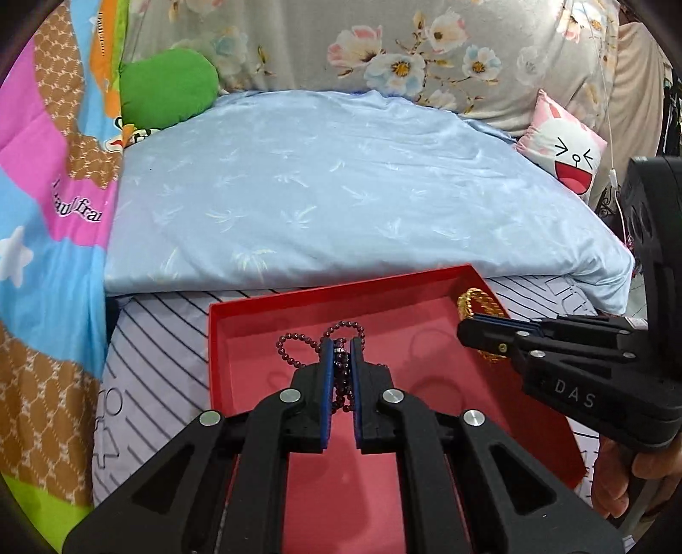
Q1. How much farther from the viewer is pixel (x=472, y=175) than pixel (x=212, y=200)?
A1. Around 0.163 m.

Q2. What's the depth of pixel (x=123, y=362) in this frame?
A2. Around 0.172 m.

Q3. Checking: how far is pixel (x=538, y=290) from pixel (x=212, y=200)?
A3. Around 0.448 m.

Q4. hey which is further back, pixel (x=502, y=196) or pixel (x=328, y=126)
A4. Pixel (x=328, y=126).

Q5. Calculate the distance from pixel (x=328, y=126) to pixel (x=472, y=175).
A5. Around 0.327 m.

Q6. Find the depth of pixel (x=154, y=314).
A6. Around 0.212 m.

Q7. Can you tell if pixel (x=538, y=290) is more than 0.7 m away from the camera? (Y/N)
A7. N.

